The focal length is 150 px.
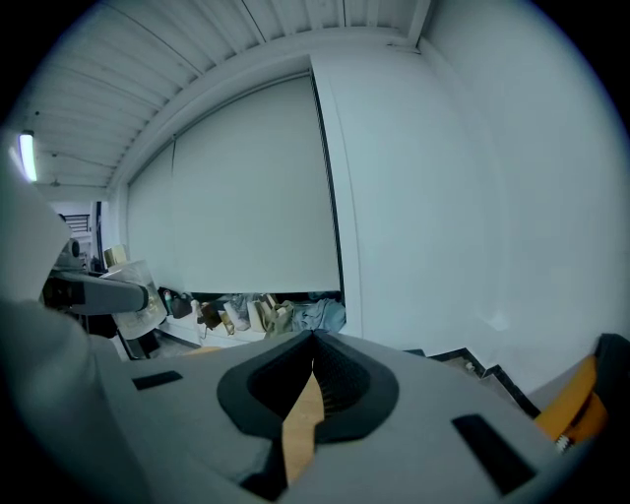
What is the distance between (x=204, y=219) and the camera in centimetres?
117.4

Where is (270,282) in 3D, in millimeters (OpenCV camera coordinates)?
(-356, 226, 1135)

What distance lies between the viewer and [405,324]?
80.1 centimetres

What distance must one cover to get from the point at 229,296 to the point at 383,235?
134.8 cm

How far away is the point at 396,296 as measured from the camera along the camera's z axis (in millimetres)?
797

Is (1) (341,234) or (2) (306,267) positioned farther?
(2) (306,267)

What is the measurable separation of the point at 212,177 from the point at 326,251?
1.24m

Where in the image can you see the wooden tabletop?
(301, 429)

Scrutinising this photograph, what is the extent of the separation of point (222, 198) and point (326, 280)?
110.2 cm

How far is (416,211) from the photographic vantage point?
73.5cm

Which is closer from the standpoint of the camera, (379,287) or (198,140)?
(379,287)

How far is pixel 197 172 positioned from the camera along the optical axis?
3.762 ft

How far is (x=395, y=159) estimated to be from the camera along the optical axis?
72.6cm

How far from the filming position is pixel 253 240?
1.12 metres

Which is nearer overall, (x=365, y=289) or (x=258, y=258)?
(x=365, y=289)

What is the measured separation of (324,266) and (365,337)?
1.810 ft

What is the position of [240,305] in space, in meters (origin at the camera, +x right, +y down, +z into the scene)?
(-0.560, 0.393, 1.016)

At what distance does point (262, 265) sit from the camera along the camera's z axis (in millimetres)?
1129
